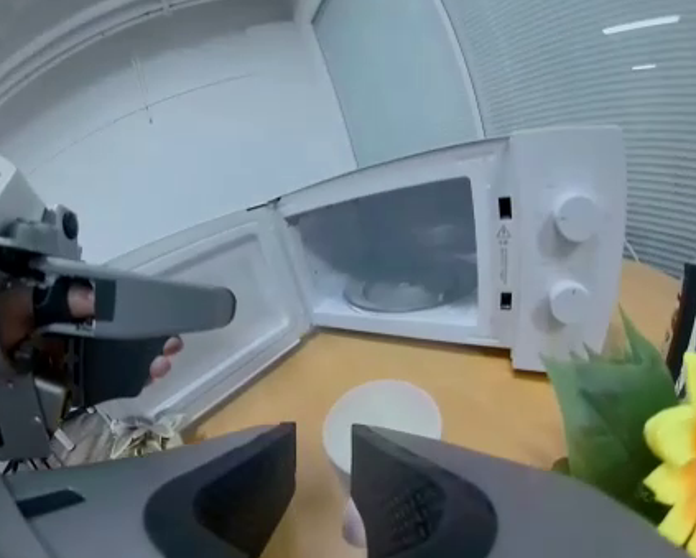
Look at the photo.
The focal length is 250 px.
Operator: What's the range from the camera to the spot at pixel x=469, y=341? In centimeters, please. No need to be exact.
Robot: 31 centimeters.
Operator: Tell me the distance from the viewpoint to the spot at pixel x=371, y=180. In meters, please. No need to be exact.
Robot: The spot at pixel x=371, y=180 sits about 0.29 meters away.
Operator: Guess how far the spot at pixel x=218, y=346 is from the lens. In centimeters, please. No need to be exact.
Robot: The spot at pixel x=218, y=346 sits about 33 centimeters away.
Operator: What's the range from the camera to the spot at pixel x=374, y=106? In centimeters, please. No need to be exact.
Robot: I'd say 137 centimeters.
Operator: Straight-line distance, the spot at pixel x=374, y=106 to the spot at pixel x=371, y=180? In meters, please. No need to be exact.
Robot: Straight line: 1.43 meters.
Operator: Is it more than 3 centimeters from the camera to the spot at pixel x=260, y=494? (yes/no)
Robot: Yes.
